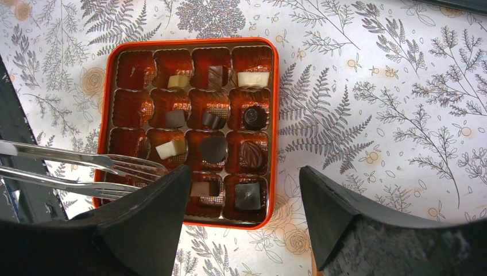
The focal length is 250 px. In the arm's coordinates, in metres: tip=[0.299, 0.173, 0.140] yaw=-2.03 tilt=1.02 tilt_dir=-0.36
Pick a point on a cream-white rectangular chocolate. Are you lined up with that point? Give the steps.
Cream-white rectangular chocolate: pixel (171, 149)
Where the gripper would land if lowered straight down: (261, 173)
Error right in the image ≈ -0.098 m
Error up in the image ≈ 0.026 m
Image right, in the arm's axes = (cos(yaw), sin(yaw)) = (cos(-2.03), sin(-2.03)) = (-0.443, -0.896)
Image up, in the arm's axes = (-sin(yaw), cos(yaw)) = (0.896, -0.443)
Move = error right · image right + error up · image up = -0.098 · (-0.443, -0.896) + 0.026 · (0.896, -0.443) = (0.067, 0.076) m
Goal = tip + move = (0.299, 0.173) + (0.067, 0.076) = (0.366, 0.249) m
Distance to move = √(0.067² + 0.076²) = 0.101 m
Lined up (within 0.02 m)? 0.101 ≥ 0.02, so no
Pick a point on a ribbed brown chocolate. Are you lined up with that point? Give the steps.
Ribbed brown chocolate: pixel (254, 158)
Where the gripper would land if lowered straight down: (261, 173)
Error right in the image ≈ -0.011 m
Error up in the image ≈ 0.017 m
Image right, in the arm's axes = (cos(yaw), sin(yaw)) = (cos(-2.03), sin(-2.03)) = (-0.443, -0.896)
Image up, in the arm's axes = (-sin(yaw), cos(yaw)) = (0.896, -0.443)
Move = error right · image right + error up · image up = -0.011 · (-0.443, -0.896) + 0.017 · (0.896, -0.443) = (0.020, 0.002) m
Goal = tip + move = (0.299, 0.173) + (0.020, 0.002) = (0.319, 0.175) m
Distance to move = √(0.020² + 0.002²) = 0.02010 m
Lined up (within 0.02 m)? 0.02010 ≥ 0.02, so no
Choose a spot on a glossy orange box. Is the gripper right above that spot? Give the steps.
Glossy orange box: pixel (142, 64)
Where the gripper would land if lowered straight down: (261, 173)
Error right in the image ≈ -0.142 m
Error up in the image ≈ 0.129 m
Image right, in the arm's axes = (cos(yaw), sin(yaw)) = (cos(-2.03), sin(-2.03)) = (-0.443, -0.896)
Image up, in the arm's axes = (-sin(yaw), cos(yaw)) = (0.896, -0.443)
Move = error right · image right + error up · image up = -0.142 · (-0.443, -0.896) + 0.129 · (0.896, -0.443) = (0.178, 0.070) m
Goal = tip + move = (0.299, 0.173) + (0.178, 0.070) = (0.477, 0.243) m
Distance to move = √(0.178² + 0.070²) = 0.191 m
Lined up (within 0.02 m)? 0.191 ≥ 0.02, so no
